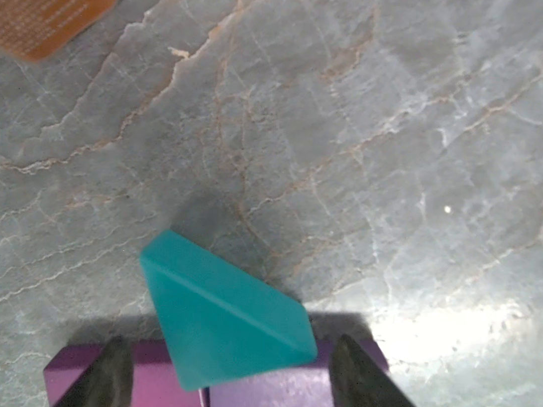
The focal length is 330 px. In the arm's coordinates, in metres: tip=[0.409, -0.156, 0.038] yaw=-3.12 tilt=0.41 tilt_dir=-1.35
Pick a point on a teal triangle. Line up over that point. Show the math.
Teal triangle: at (238, 330)
Spot straight below the gripper: (230, 344)
Gap right in the image ≈ 0.002 m
Gap up in the image ≈ 0.004 m
Image right, in the arm's axes = (cos(yaw), sin(yaw)) = (cos(-3.12), sin(-3.12)) = (-1.000, -0.022)
Image up, in the arm's axes = (-sin(yaw), cos(yaw)) = (0.022, -1.000)
Move = gap right * image right + gap up * image up = 0.002 * (-1.000, -0.022) + 0.004 * (0.022, -1.000) = (-0.002, -0.004) m
Goal = tip + move = (0.409, -0.156) + (-0.002, -0.004) = (0.407, -0.160) m
Length of the move = sqrt((-0.002)^2 + (-0.004)^2) = 0.004 m
Lined up already (within 0.02 m)? 0.004 < 0.02, so yes
